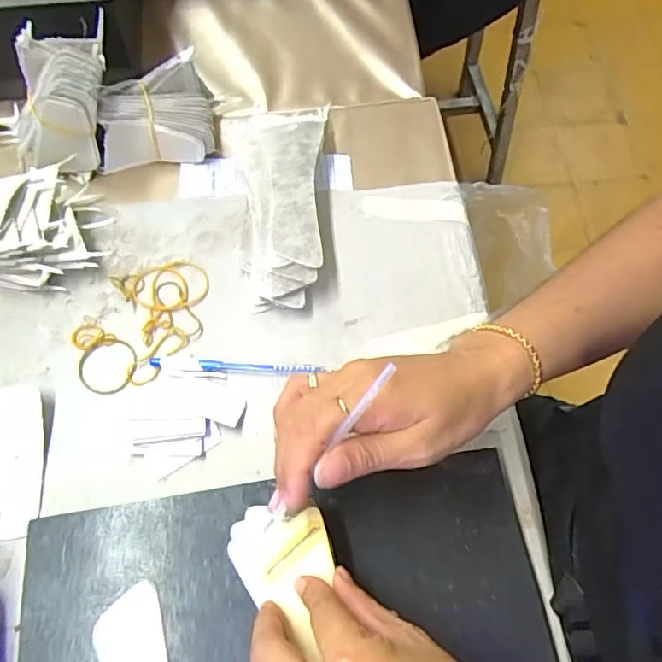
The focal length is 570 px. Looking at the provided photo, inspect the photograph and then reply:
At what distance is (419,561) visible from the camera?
34.6 centimetres

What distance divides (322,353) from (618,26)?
1566 mm

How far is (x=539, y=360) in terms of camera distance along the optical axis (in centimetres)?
32.6

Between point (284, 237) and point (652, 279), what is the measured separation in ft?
0.802

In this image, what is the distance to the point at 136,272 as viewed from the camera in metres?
0.461

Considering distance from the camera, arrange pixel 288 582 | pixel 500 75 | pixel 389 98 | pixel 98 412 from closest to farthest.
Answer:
1. pixel 288 582
2. pixel 98 412
3. pixel 389 98
4. pixel 500 75

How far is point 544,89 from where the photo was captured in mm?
1471

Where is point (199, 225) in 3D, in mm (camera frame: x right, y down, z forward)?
(-111, -88, 485)

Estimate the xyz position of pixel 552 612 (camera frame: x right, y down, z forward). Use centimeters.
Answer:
(13.6, 17.3, 34.8)

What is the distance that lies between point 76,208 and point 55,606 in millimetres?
305

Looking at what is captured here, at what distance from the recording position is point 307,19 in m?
0.616

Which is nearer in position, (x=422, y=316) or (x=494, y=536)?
(x=494, y=536)

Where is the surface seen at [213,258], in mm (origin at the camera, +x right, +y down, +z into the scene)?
(-96, -59, 468)

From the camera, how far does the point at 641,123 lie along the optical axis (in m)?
1.568

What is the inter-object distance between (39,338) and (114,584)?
199 millimetres

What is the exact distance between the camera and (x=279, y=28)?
0.604 m

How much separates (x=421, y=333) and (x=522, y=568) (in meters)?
0.176

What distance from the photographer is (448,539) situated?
13.97 inches

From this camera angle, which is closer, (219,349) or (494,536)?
(494,536)

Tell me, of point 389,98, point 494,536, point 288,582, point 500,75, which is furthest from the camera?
point 500,75

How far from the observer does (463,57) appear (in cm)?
139.5

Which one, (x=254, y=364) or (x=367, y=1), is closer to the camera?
(x=254, y=364)

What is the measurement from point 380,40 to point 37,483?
0.521 m
